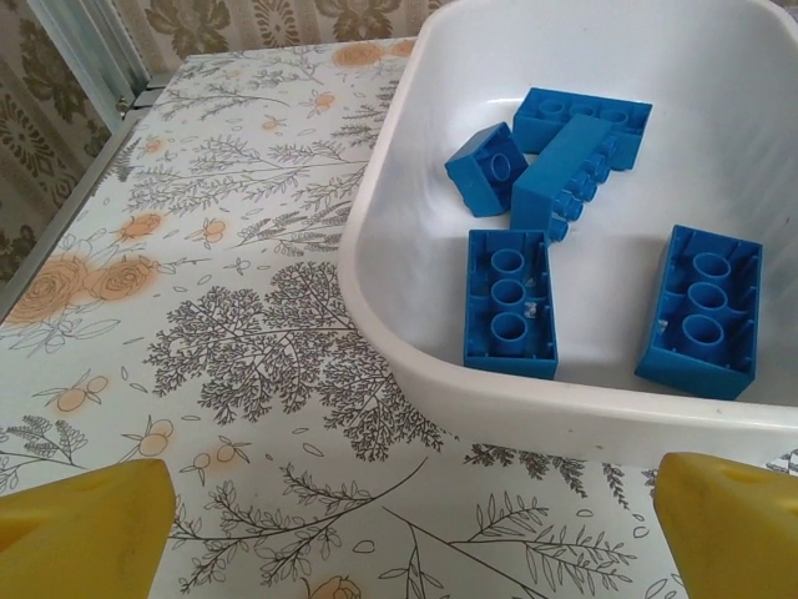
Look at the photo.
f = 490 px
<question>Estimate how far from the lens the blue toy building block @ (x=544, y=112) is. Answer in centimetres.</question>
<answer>25.2</answer>
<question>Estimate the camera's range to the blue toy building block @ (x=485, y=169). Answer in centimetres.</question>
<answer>22.6</answer>
